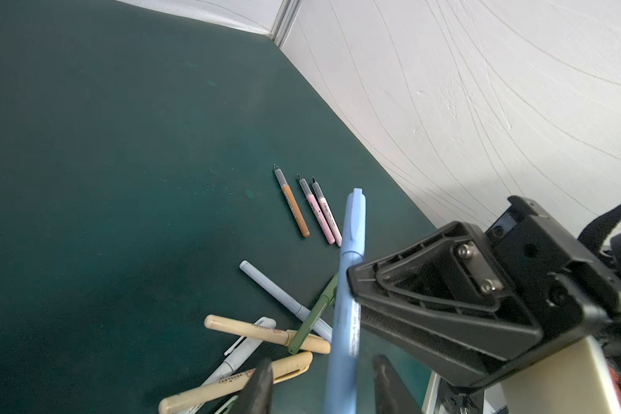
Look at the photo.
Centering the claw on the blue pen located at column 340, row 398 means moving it 0.3in right and 0.1in down.
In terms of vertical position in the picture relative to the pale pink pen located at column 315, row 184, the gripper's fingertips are further down.
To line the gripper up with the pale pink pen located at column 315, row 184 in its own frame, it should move 0.2in left and 2.0in down.
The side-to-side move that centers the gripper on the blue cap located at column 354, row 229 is 0.8in right.
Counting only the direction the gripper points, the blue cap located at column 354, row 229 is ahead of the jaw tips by 2.7in.
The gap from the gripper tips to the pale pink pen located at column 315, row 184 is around 14.1in.
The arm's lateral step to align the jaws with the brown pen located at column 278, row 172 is 2.4in left.
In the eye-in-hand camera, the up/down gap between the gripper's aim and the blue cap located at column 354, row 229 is 0.8in up.
